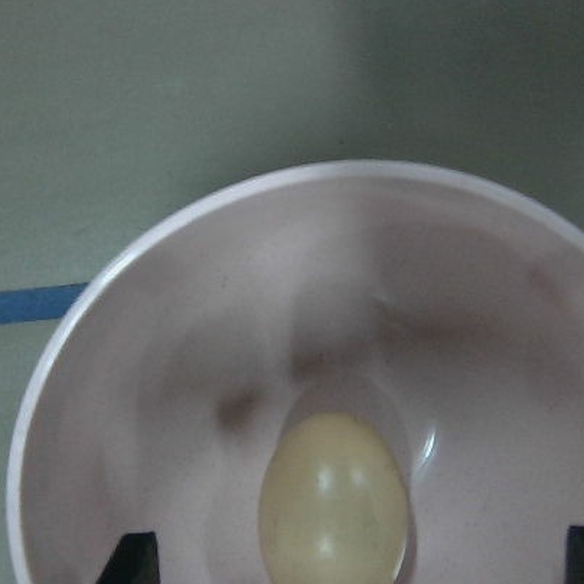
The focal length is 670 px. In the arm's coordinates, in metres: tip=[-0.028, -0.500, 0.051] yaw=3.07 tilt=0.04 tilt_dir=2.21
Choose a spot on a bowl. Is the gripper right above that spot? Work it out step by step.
Bowl: at (414, 299)
Spot straight below the gripper: (349, 513)
Gap right in the image ~ 0.022 m
Gap up in the image ~ 0.055 m
Image right, in the arm's axes = (cos(yaw), sin(yaw)) = (cos(3.07), sin(3.07)) = (-0.997, 0.072)
Image up, in the arm's axes = (-sin(yaw), cos(yaw)) = (-0.072, -0.997)
Move = gap right * image right + gap up * image up = 0.022 * (-0.997, 0.072) + 0.055 * (-0.072, -0.997) = (-0.026, -0.053) m
Goal = tip + move = (-0.028, -0.500) + (-0.026, -0.053) = (-0.054, -0.553) m
Length of the move = sqrt((-0.026)**2 + (-0.053)**2) = 0.059 m
Lined up (within 0.02 m)? 0.059 >= 0.02, so no
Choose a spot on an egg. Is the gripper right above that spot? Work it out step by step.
Egg: at (332, 521)
Spot straight below the gripper: (349, 513)
Gap right in the image ~ -0.005 m
Gap up in the image ~ -0.001 m
Image right, in the arm's axes = (cos(yaw), sin(yaw)) = (cos(3.07), sin(3.07)) = (-0.997, 0.072)
Image up, in the arm's axes = (-sin(yaw), cos(yaw)) = (-0.072, -0.997)
Move = gap right * image right + gap up * image up = -0.005 * (-0.997, 0.072) + (-0.001) * (-0.072, -0.997) = (0.005, 0.001) m
Goal = tip + move = (-0.028, -0.500) + (0.005, 0.001) = (-0.023, -0.499) m
Length of the move = sqrt(0.005**2 + 0.001**2) = 0.005 m
Lined up (within 0.02 m)? 0.005 < 0.02, so yes
